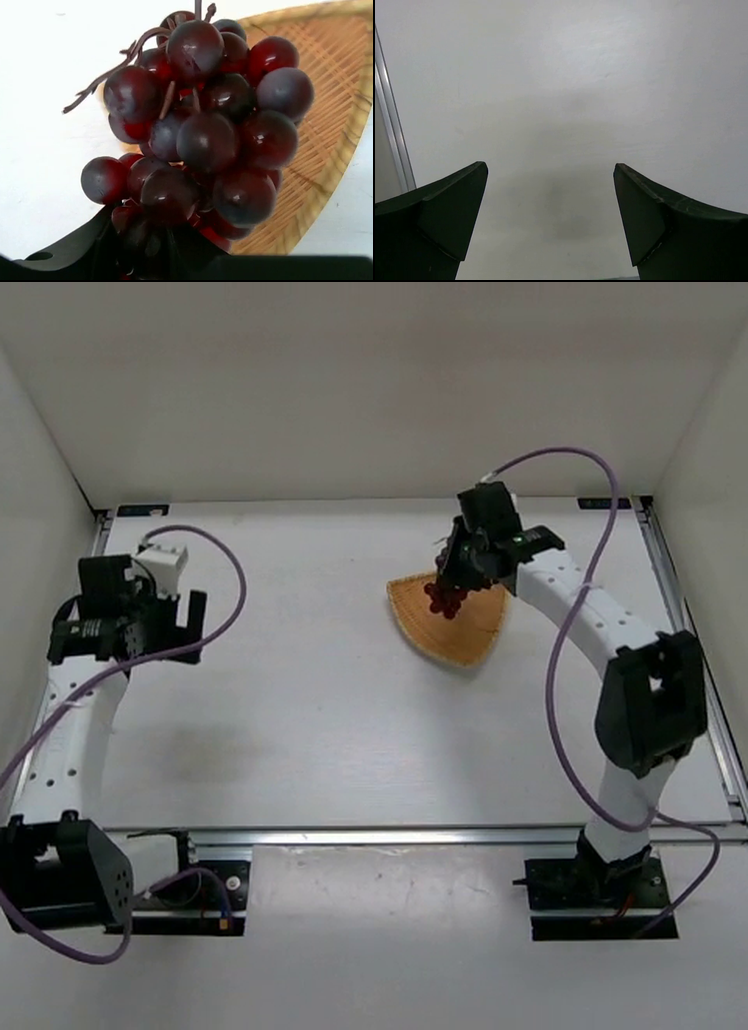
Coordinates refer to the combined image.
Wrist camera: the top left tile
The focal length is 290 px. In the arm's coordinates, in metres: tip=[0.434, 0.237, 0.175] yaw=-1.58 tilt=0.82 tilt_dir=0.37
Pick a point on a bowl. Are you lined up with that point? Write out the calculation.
Bowl: at (332, 99)
Spot straight below the gripper: (206, 167)
Gap right in the picture: about 0.100 m
Gap up in the picture: about 0.060 m
Picture right, in the arm's axes = (cos(yaw), sin(yaw)) = (cos(-1.58), sin(-1.58)) = (-0.009, -1.000)
Picture up, in the arm's axes = (-sin(yaw), cos(yaw)) = (1.000, -0.009)
Move = gap right * picture right + gap up * picture up = 0.100 * (-0.009, -1.000) + 0.060 * (1.000, -0.009) = (0.059, -0.101) m
New position = tip + move = (0.434, 0.237) + (0.059, -0.101) = (0.493, 0.136) m
Distance to move = sqrt(0.059^2 + (-0.101)^2) = 0.117 m
Lined up (within 0.02 m)? 0.117 >= 0.02, so no
